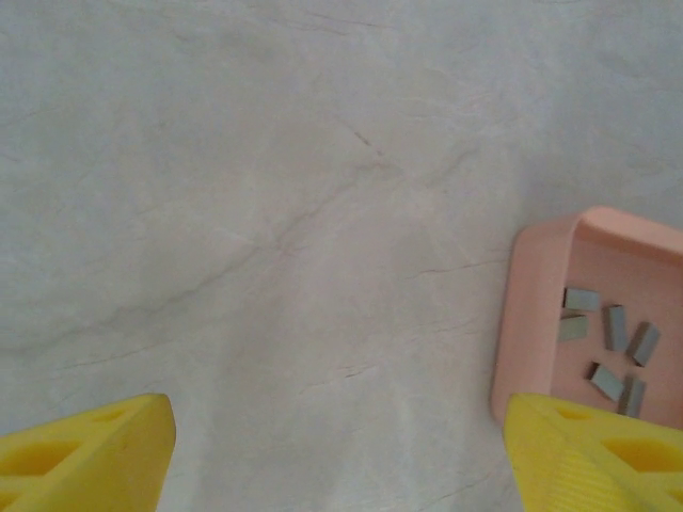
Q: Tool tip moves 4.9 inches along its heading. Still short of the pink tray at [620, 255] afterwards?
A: yes
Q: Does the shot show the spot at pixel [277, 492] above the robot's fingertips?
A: no
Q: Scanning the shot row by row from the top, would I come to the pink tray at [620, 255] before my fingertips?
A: yes
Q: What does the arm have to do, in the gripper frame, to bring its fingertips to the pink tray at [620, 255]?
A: right 7.2 inches, down 1.7 inches, forward 6.8 inches
